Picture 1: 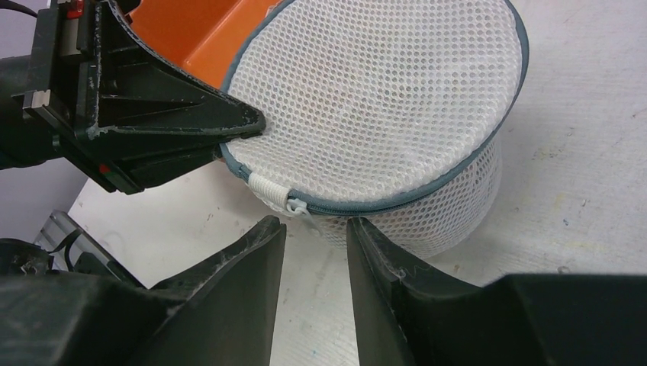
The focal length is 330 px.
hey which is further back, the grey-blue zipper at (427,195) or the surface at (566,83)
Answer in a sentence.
That would be the surface at (566,83).

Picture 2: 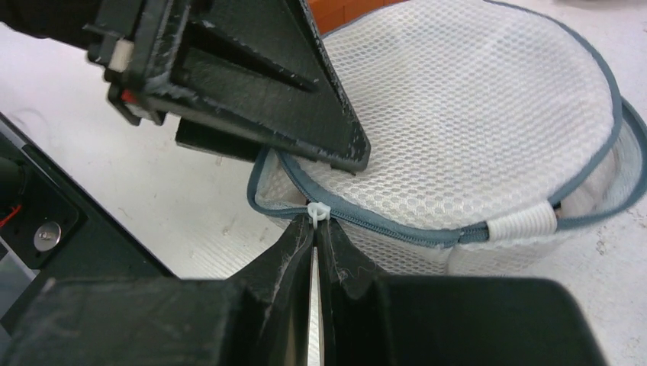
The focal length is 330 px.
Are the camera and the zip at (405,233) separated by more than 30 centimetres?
Nope.

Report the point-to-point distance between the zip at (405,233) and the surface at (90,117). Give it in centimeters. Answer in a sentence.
That's roughly 39.3 centimetres.

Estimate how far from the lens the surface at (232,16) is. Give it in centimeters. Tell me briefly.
10.8 centimetres or so.

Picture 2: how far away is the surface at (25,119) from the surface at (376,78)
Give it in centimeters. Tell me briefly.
44.2 centimetres or so.

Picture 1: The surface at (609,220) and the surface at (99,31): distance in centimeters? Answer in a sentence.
The distance is about 31.6 centimetres.

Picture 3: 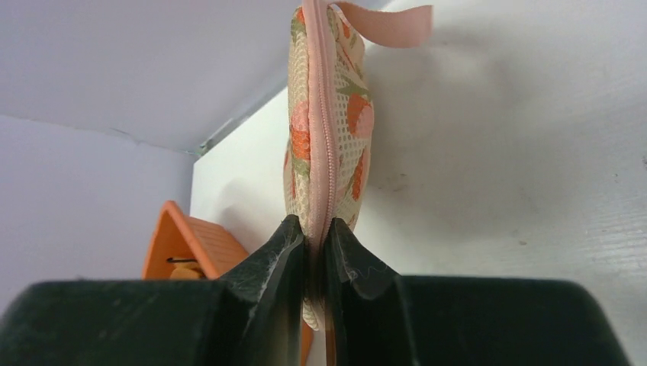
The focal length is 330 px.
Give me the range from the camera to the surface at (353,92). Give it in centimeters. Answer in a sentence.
It's about 13.7 centimetres away.

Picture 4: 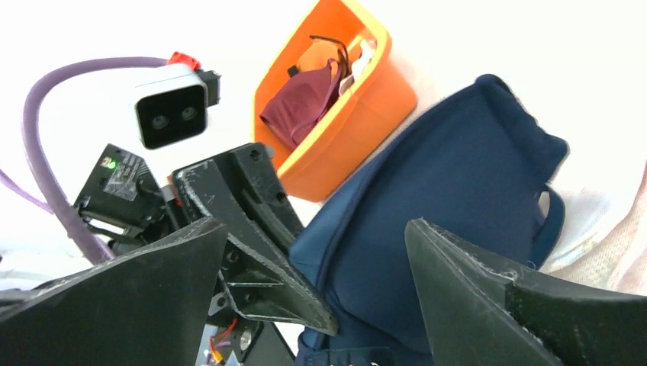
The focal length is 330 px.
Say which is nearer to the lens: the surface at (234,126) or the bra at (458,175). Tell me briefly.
The bra at (458,175), I think.

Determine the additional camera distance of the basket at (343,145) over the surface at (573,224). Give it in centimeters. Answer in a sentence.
Depth difference is 20.4 centimetres.

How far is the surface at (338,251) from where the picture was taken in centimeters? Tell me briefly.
Depth: 15.5 centimetres.

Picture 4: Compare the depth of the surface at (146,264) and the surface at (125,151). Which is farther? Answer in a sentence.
That would be the surface at (125,151).

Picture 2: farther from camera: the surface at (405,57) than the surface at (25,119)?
Nope.

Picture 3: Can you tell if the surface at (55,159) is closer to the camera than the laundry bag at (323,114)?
Nope.

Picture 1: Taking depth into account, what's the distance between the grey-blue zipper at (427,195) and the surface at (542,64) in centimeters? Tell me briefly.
approx 20.5 centimetres

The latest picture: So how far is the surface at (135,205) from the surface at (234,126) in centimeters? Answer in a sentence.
The distance is about 57.9 centimetres.

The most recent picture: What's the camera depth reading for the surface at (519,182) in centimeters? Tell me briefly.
Roughly 18.3 centimetres from the viewpoint.

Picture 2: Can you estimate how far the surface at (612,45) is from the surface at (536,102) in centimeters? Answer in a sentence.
It comes to 22.4 centimetres.

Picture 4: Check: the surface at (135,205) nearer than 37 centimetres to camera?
Yep.

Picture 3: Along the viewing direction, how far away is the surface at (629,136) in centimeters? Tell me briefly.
Somewhere near 18.8 centimetres.

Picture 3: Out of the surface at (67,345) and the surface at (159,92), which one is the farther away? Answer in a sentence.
I'd go with the surface at (159,92).

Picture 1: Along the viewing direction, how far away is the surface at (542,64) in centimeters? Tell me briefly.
26.2 centimetres, roughly.

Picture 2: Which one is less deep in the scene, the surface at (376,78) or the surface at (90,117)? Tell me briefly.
Closer: the surface at (376,78)

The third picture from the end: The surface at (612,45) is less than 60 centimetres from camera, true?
Yep.

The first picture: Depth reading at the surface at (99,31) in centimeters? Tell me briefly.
About 17.5 centimetres.

